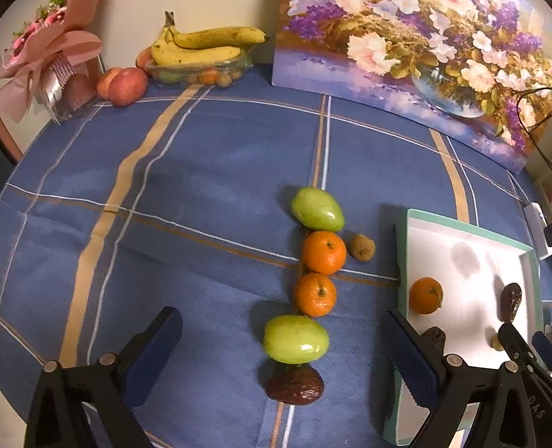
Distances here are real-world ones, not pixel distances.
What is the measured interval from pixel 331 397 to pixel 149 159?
1.066 feet

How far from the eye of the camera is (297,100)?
33.4 cm

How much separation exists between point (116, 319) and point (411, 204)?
34.2 cm

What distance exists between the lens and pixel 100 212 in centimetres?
22.5

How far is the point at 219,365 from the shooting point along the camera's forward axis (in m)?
0.167

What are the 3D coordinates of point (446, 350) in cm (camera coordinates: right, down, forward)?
(17.8, 12.9, 17.3)

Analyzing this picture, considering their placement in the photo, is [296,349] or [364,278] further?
[364,278]

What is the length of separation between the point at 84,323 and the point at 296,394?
0.699 feet

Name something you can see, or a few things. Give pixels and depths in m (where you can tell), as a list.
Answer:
- pink bouquet (49, 60)
- small brown fruit (362, 246): 0.208 m

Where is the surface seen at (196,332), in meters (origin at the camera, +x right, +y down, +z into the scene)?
(-0.068, 0.091, 0.178)

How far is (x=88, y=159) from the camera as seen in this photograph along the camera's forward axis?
0.266 meters

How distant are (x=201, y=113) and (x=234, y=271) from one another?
0.238 meters

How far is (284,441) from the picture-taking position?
135mm

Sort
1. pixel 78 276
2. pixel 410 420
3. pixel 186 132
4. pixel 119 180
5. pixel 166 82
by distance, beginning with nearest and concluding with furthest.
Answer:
pixel 410 420 → pixel 78 276 → pixel 119 180 → pixel 186 132 → pixel 166 82

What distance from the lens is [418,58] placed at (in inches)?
10.16

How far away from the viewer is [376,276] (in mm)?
212

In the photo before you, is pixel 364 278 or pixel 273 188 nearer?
pixel 364 278

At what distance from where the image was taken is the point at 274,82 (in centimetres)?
35.1
